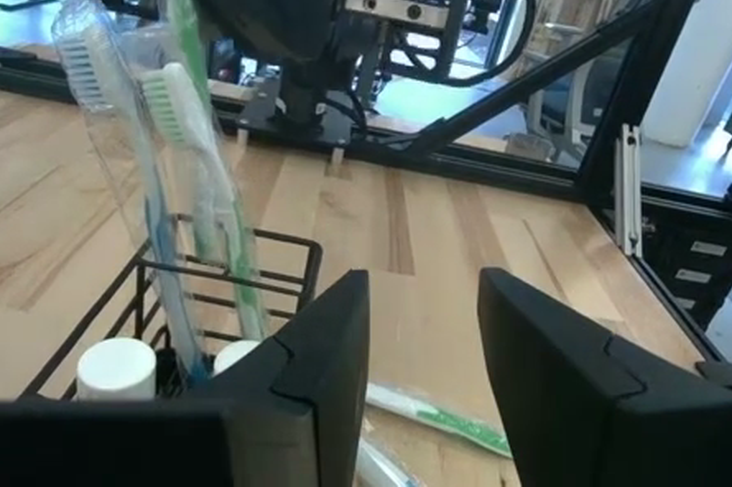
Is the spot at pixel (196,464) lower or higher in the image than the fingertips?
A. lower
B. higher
A

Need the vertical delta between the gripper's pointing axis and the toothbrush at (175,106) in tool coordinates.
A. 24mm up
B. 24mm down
A

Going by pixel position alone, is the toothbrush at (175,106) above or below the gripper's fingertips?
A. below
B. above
B

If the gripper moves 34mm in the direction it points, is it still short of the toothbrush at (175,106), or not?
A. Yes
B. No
A

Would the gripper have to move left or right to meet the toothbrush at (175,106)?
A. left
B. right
A

